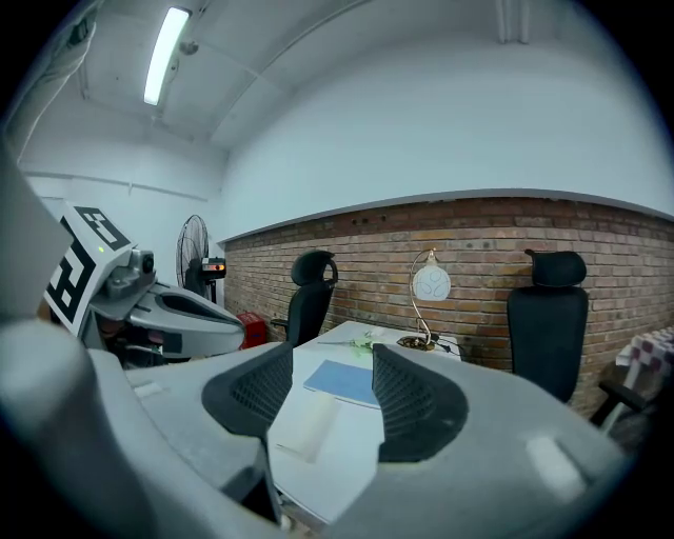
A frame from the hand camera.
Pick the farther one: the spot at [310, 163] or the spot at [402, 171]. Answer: the spot at [310, 163]
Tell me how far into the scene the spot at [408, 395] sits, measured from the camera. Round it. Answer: approximately 0.06 m
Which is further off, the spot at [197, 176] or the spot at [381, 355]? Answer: the spot at [197, 176]
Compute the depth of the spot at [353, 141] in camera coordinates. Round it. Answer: approximately 0.83 m
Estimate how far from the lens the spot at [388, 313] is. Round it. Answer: approximately 0.85 m
